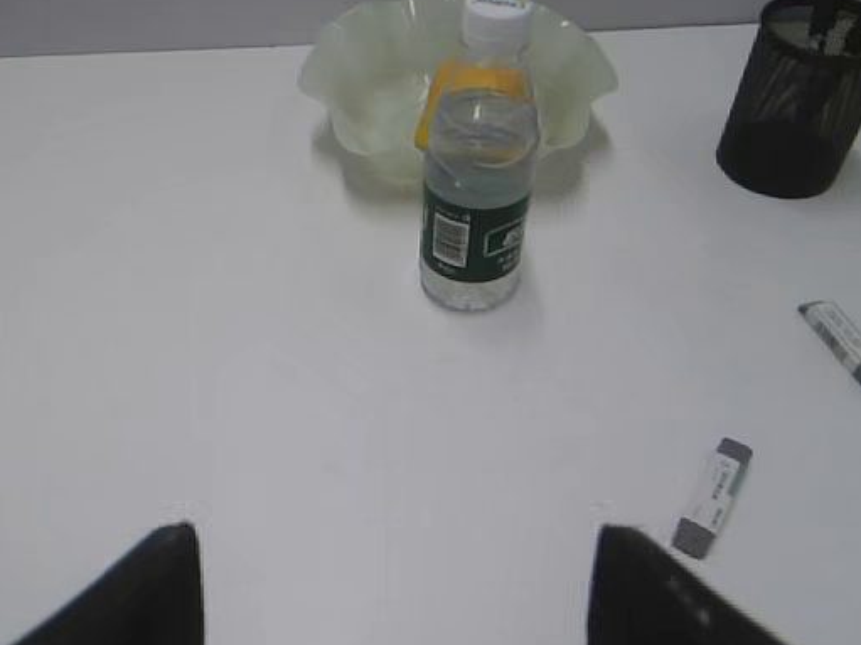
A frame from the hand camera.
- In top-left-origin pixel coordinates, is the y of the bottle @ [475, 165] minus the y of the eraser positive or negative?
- negative
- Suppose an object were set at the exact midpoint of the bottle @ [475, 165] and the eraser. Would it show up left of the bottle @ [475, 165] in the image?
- no
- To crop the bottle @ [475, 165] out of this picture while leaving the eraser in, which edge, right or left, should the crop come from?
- left
